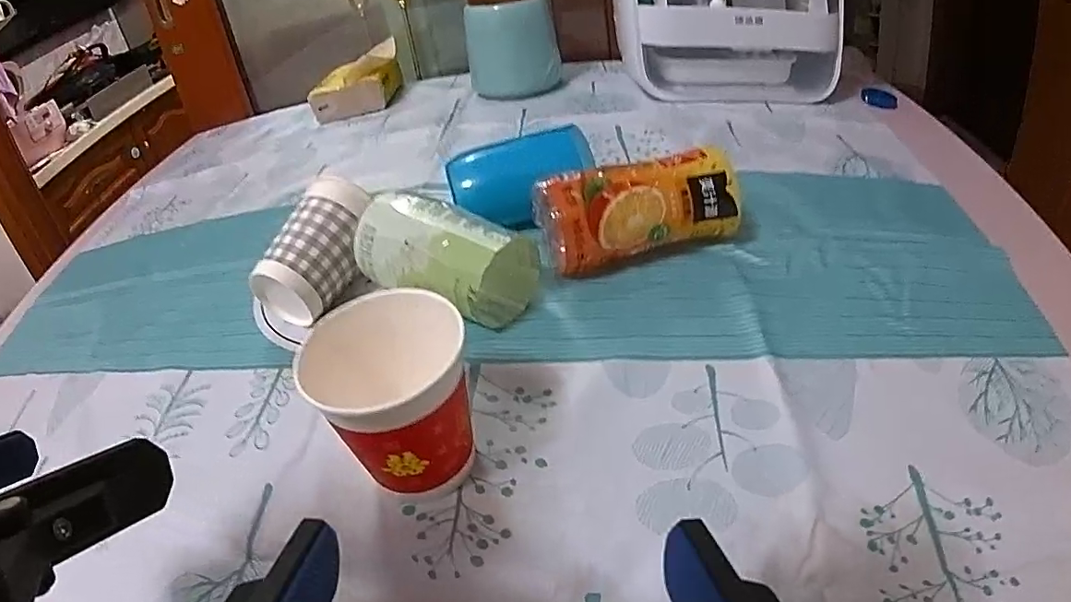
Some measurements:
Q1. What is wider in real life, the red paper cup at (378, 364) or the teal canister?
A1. teal canister

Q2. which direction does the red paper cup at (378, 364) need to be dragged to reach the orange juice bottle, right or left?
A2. right

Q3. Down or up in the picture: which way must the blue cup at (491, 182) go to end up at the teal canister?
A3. up

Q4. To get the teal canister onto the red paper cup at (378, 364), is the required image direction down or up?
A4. down

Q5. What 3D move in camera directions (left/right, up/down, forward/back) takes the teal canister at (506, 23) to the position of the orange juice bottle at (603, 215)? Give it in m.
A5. right 0.053, down 0.307 and back 0.233

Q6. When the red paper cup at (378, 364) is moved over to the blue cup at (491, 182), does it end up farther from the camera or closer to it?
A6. farther

